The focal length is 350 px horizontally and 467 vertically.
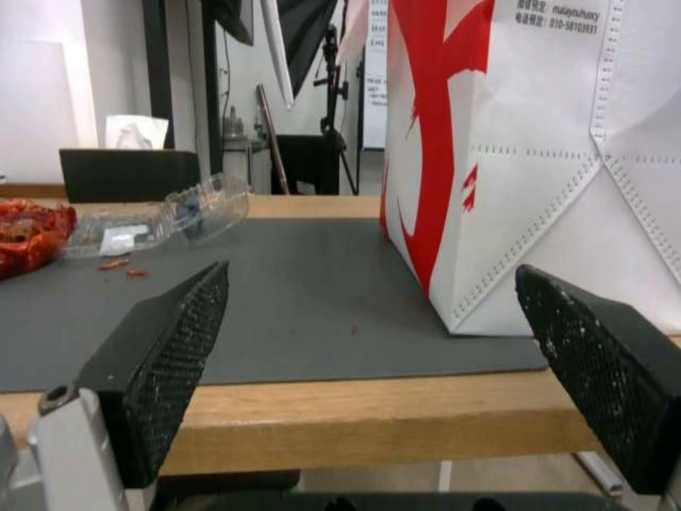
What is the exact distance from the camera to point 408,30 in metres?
0.30

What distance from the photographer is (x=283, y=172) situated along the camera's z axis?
2639 mm

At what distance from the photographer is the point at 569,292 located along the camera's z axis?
0.320 ft

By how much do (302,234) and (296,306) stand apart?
214 millimetres

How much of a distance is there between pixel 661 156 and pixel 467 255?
0.13 meters

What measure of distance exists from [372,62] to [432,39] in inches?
92.08

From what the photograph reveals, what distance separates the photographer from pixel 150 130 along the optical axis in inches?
28.55

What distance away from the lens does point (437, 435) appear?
17.6 cm

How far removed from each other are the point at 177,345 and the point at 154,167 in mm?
700

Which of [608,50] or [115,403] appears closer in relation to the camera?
[115,403]

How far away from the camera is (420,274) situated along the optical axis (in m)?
0.30

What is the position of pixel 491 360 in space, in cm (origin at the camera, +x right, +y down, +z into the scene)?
(9.5, 4.9, 21.6)

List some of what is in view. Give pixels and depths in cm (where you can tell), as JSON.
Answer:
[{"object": "takeout bag", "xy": [540, 162], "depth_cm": 21.9}, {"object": "clear plastic clamshell", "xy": [163, 220]}]

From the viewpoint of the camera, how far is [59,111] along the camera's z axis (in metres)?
0.71

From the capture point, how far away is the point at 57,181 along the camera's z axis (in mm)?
747

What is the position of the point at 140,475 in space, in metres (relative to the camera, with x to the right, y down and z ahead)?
(-0.043, 0.035, 0.073)

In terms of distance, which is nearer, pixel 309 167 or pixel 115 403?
pixel 115 403

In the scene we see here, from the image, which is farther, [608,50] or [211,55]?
[211,55]
